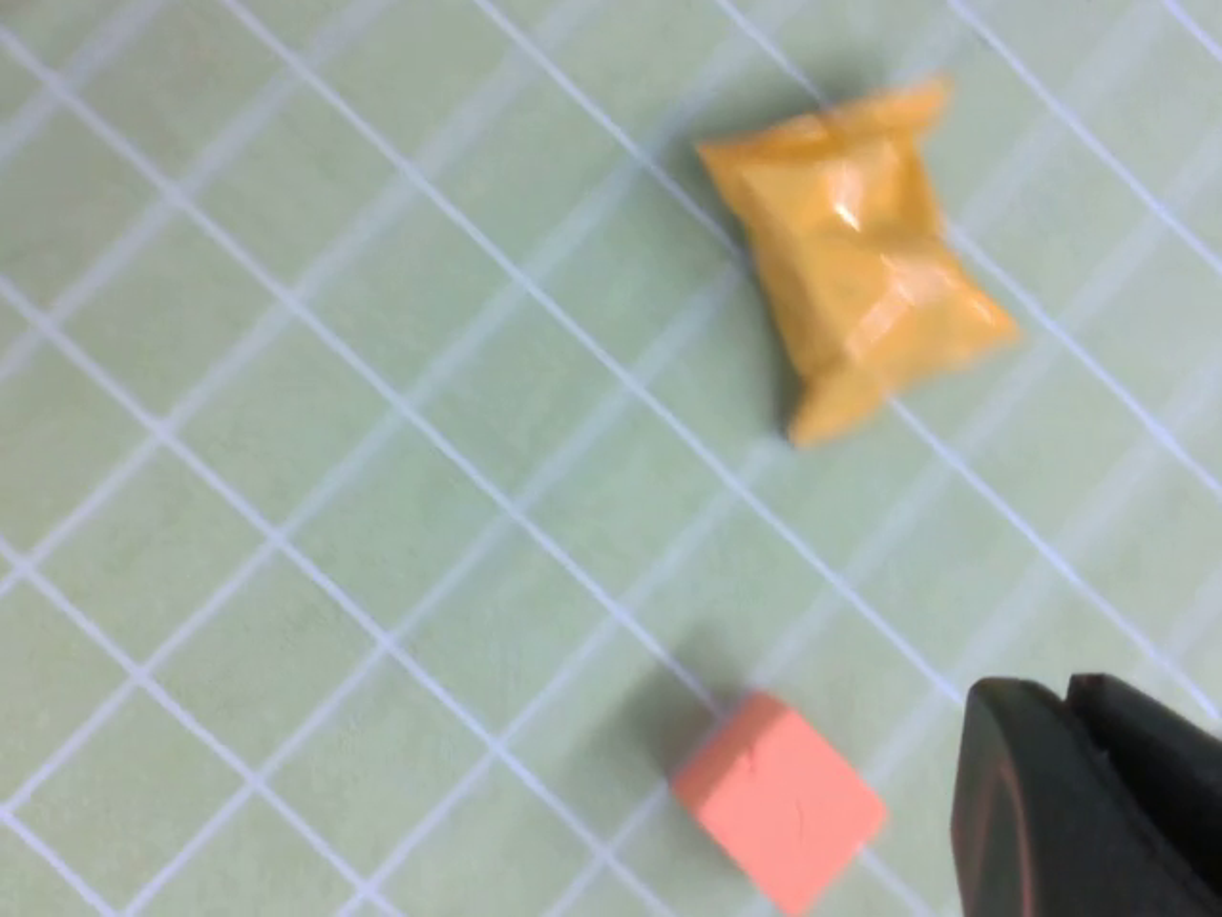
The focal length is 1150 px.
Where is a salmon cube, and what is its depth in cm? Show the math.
Pixel: (776, 799)
Opposite edges: (714, 736), (845, 867)
Apparent span = √((845 - 714)² + (867 - 736)²) = 185 px
True span ≈ 4.5 cm
Depth = focal length · true span / apparent span = 1150 · 4.5 / 185 = 28.0 cm
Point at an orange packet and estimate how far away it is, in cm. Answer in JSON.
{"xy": [848, 249], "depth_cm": 28.9}
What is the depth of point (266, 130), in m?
0.310
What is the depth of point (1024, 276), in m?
0.326
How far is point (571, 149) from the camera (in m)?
0.315
